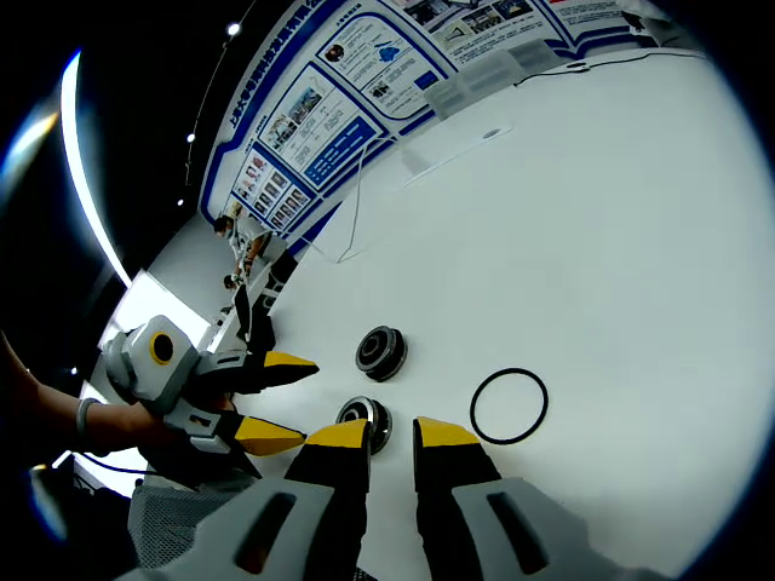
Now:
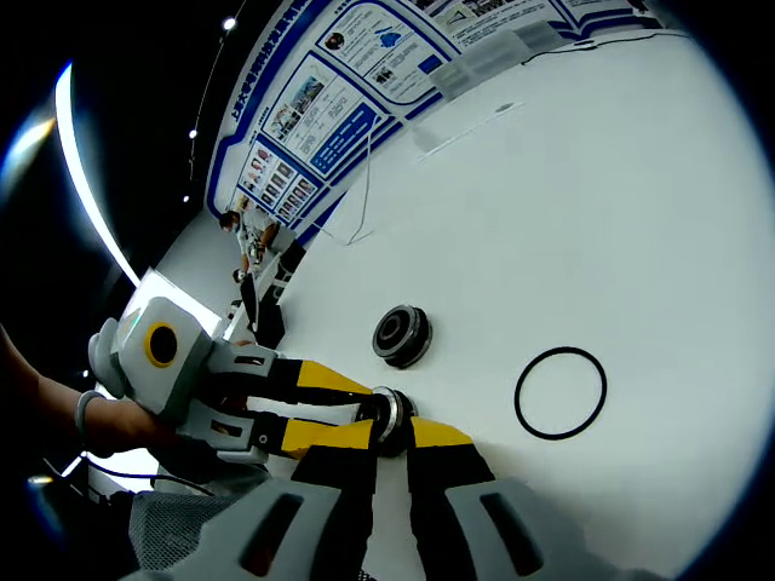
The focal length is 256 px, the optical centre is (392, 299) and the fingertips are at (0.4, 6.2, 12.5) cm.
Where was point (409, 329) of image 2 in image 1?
[387, 348]
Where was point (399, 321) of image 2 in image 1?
[378, 340]
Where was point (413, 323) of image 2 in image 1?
[390, 343]
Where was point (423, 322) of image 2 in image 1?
[399, 342]
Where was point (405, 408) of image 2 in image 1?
[380, 415]
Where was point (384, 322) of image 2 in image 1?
[365, 341]
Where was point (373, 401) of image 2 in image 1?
[353, 408]
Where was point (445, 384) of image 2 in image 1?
[416, 395]
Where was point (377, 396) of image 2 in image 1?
[357, 404]
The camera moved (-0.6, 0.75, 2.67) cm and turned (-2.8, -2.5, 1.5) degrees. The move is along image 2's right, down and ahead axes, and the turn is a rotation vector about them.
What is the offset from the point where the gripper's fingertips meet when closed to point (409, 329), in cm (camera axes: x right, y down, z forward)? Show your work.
In image 1: (387, 348)
Lens distortion: small
With the camera's turn undone = (387, 348) rotated by (2.8, 2.5, -1.5) degrees = (399, 335)
Parallax in x = 399 - 409 = -10 px
Pixels from centre = 399 - 392 = 7 px
Depth = (focal length × move right - pixels from centre × move ahead) / parallax = (256 × (-0.6) - 7 × 2.67) / (-10) = (-153.6 - 18.69) / (-10) = -172.29 / (-10) = 17.2 cm
Right of the camera = (x - centre x) × depth / focal length = (409 - 392) × 17.2 / 256 = 1.1 cm
Down from the camera = (y - centre y) × depth / focal length = (329 - 299) × 17.2 / 256 = 2.0 cm
Offset = (right, down, depth) - fingertips = (1.1, 2.0, 17.2) - (0.4, 6.2, 12.5) = (0.7, -4.2, 4.7) cm
If I closed now, would that point be between the fingertips? no
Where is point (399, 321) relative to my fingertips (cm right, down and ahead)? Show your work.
In image 1: (378, 340)
Lens distortion: small
With the camera's turn undone = (378, 340) rotated by (2.8, 2.5, -1.5) degrees = (390, 327)
Parallax in x = 390 - 399 = -9 px, too small to triangulate
Depth ≈ 17.3 cm
Right of the camera = (x - centre x) × depth / focal length = (399 - 392) × 17.3 / 256 = 0.5 cm
Down from the camera = (y - centre y) × depth / focal length = (321 - 299) × 17.3 / 256 = 1.5 cm
Offset = (right, down, depth) - fingertips = (0.5, 1.5, 17.3) - (0.4, 6.2, 12.5) = (0.1, -4.7, 4.8) cm
If I closed now, would that point be between the fingertips? no
